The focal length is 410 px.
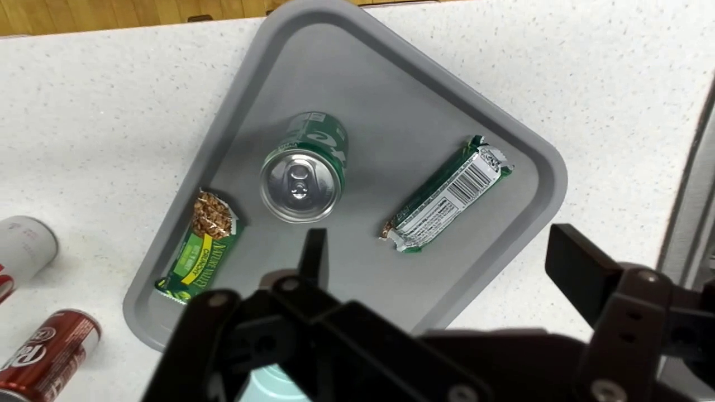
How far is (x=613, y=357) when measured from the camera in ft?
0.25

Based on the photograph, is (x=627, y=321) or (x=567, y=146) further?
(x=567, y=146)

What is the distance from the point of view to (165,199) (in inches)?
15.41

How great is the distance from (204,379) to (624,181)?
417mm

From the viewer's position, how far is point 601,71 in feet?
1.12

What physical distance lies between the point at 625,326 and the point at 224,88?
1.096 ft

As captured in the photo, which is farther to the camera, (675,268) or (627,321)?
(675,268)

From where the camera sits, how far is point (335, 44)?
1.079ft

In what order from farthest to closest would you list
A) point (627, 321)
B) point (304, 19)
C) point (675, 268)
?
point (675, 268) > point (304, 19) > point (627, 321)

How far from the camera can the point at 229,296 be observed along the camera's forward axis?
108mm

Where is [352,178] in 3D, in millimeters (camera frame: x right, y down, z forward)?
(-9, -16, 381)

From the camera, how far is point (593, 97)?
0.35 meters

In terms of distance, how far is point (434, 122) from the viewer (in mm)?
357

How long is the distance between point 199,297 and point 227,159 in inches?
11.12

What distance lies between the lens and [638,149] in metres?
0.37

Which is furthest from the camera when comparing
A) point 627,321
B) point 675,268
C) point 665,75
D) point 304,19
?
point 675,268

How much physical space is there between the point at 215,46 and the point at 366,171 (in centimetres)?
16.5

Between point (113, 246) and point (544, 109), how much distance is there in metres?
0.43

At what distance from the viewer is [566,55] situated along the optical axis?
335mm

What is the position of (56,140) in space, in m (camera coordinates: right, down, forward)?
(-0.272, -0.050, 0.365)

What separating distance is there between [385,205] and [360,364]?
12.34 inches

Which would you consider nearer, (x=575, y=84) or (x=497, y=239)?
(x=575, y=84)

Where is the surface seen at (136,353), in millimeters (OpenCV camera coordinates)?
(-264, 185, 479)
